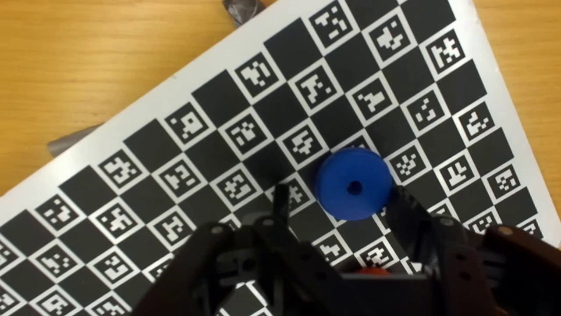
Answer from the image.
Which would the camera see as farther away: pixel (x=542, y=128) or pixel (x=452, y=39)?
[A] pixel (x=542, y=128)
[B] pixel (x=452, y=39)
A
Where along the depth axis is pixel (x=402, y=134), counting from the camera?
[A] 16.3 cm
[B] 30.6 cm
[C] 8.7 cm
A
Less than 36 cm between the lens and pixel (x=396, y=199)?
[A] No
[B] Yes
B
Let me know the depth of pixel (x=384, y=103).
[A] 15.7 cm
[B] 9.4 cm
A
